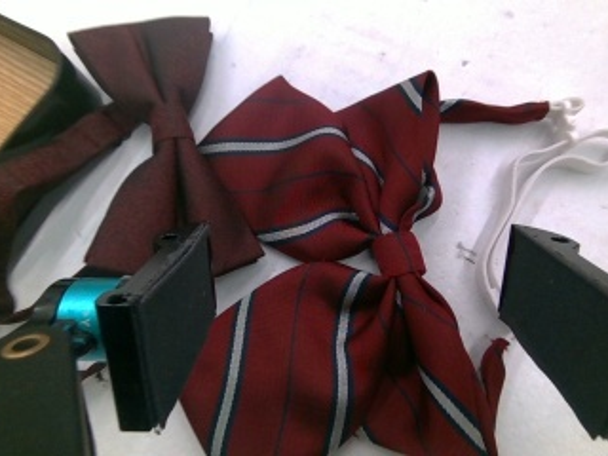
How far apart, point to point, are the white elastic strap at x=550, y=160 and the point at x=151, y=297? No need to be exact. 0.15 m
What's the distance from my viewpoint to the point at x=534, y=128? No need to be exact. 0.16 m
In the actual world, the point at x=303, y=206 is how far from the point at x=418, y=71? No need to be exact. 0.08 m
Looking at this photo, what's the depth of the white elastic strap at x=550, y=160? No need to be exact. 0.15 m
